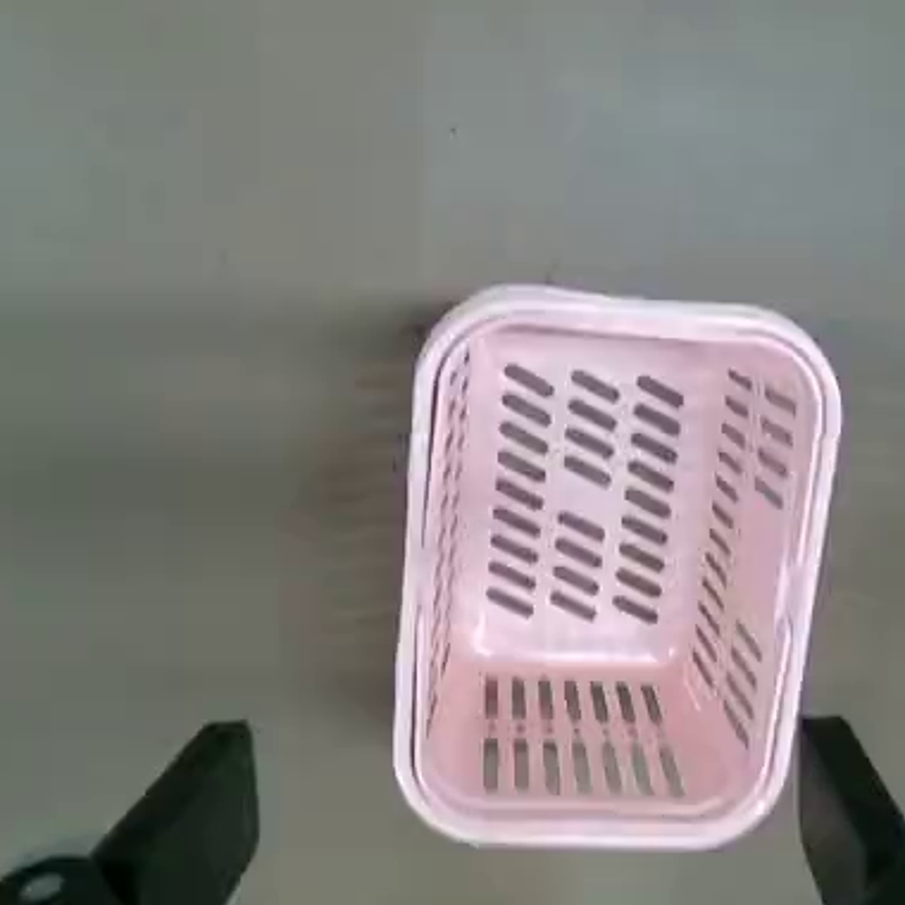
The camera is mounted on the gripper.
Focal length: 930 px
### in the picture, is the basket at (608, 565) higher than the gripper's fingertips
Yes.

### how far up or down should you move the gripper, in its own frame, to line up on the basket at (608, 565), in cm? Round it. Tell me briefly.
Go 10 centimetres down.

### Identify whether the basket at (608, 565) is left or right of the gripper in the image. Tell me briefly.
It's right for the basket.

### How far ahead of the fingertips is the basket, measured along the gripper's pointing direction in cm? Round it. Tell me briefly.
Close to 43 centimetres.

